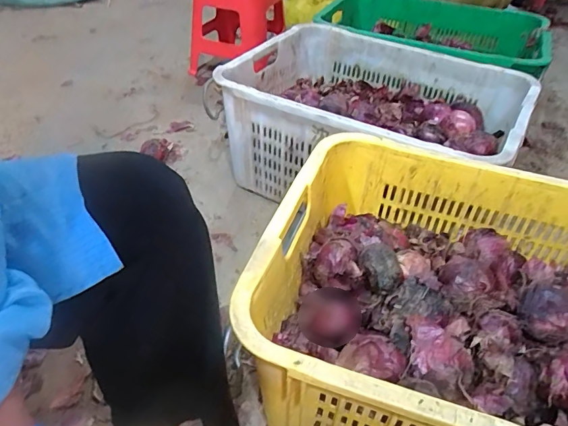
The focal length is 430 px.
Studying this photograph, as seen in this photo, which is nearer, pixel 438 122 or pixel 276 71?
pixel 438 122

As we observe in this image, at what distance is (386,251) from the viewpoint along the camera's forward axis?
594mm

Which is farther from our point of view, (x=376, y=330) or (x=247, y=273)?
(x=376, y=330)

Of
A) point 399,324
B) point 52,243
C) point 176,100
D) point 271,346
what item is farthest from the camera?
point 176,100

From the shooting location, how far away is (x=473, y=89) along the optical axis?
101.2 centimetres

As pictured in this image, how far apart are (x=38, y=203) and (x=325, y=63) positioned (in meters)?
0.941

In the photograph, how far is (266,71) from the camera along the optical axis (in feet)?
3.590

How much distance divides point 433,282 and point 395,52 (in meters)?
0.699

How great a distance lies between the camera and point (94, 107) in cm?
140.7

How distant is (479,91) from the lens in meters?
1.011

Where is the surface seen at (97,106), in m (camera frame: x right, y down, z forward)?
(-0.605, -0.347, 1.406)

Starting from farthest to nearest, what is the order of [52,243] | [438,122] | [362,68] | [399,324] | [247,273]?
[362,68] → [438,122] → [399,324] → [247,273] → [52,243]

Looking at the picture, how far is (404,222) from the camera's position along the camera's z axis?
0.771 m

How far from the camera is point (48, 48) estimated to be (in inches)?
62.69

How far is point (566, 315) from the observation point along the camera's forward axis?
1.789ft

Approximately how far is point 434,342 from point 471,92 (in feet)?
2.329

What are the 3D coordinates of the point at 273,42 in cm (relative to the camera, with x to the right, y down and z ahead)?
(-2.5, -40.8, 103.9)

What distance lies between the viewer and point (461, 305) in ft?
1.905

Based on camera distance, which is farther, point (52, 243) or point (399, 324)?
point (399, 324)

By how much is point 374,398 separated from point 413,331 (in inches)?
6.84

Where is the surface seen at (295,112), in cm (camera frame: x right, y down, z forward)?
(2.2, -19.0, 81.7)

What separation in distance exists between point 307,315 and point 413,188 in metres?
0.285

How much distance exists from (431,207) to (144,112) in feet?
3.129
